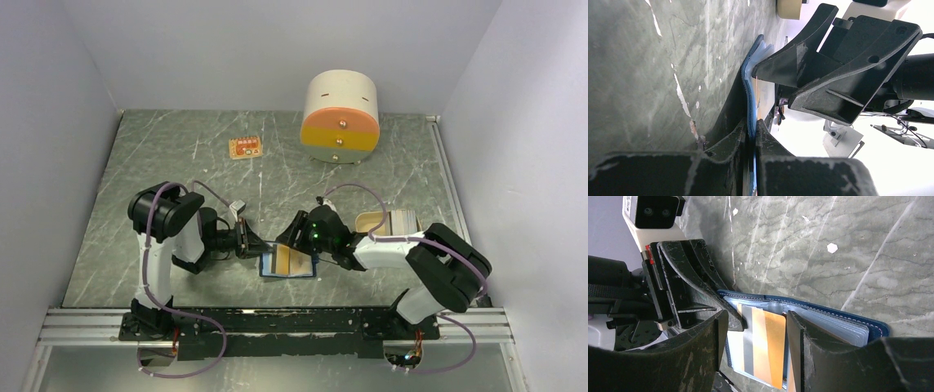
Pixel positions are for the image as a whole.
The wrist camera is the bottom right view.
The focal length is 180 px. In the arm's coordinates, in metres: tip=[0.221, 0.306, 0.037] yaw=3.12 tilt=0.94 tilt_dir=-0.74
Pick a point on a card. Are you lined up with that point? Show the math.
Card: pixel (755, 318)
Going straight down, the gripper lands at: (770, 310)
Gap right in the image ≈ -0.015 m
Gap up in the image ≈ -0.012 m
Image right, in the arm's axes = (cos(yaw), sin(yaw)) = (cos(3.12), sin(3.12)) = (-1.000, 0.022)
Image up, in the arm's axes = (-sin(yaw), cos(yaw)) = (-0.022, -1.000)
Move = gap right × image right + gap up × image up = -0.015 × (-1.000, 0.022) + (-0.012) × (-0.022, -1.000) = (0.015, 0.012) m
Goal = tip + move = (0.221, 0.306) + (0.015, 0.012) = (0.236, 0.318) m
Distance to move = √(0.015² + 0.012²) = 0.019 m
Lined up (within 0.02 m)? 0.019 < 0.02, so yes
